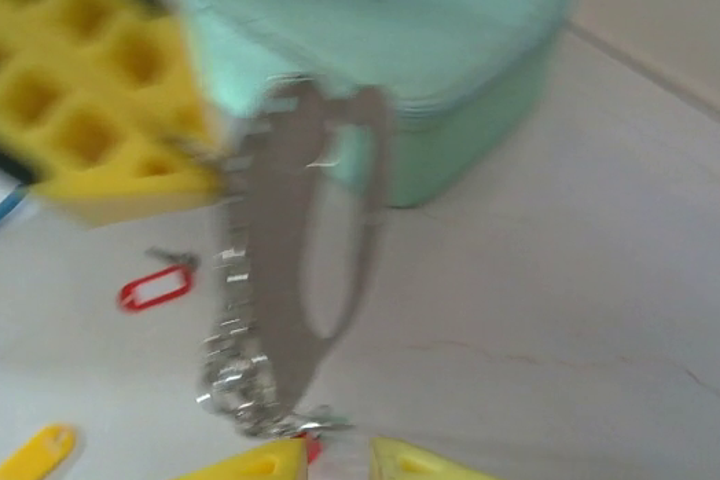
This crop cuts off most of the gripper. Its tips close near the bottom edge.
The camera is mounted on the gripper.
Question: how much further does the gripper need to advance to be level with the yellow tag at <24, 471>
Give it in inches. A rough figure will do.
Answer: 5

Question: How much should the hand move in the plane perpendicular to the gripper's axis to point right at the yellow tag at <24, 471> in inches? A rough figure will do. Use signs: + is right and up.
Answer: (-7, -6)

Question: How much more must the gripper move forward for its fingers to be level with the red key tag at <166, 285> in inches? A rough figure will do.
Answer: 10

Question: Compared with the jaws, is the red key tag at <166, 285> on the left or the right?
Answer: left

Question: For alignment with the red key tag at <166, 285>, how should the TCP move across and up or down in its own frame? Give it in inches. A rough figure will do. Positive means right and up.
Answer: (-4, -4)

